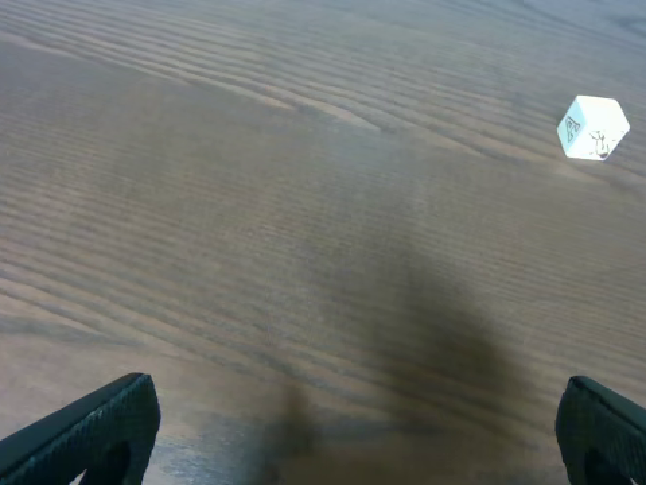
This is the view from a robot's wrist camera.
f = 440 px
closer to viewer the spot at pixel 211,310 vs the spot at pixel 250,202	spot at pixel 211,310
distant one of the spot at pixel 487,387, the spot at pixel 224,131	spot at pixel 224,131
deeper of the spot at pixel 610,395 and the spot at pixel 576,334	spot at pixel 576,334
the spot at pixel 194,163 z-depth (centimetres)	26.9
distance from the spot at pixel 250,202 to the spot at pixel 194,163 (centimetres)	4.6
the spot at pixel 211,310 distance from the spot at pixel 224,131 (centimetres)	12.6
